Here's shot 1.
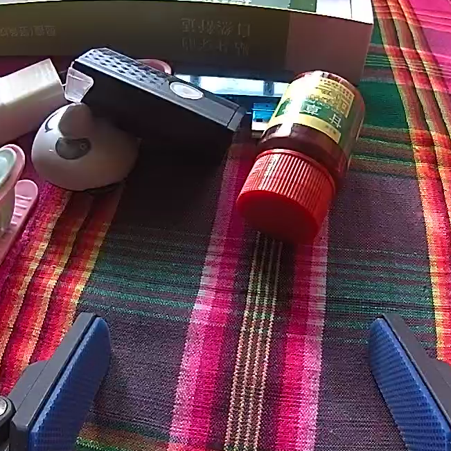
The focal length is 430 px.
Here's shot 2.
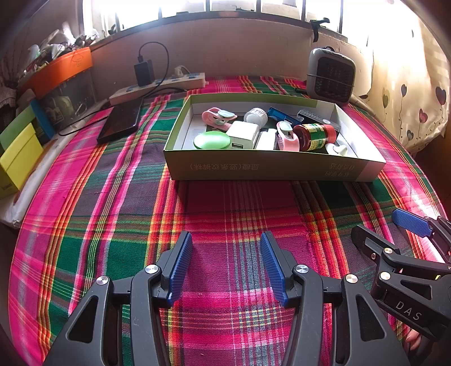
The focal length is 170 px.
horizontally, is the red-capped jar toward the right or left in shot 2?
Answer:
right
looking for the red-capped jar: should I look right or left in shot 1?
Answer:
right
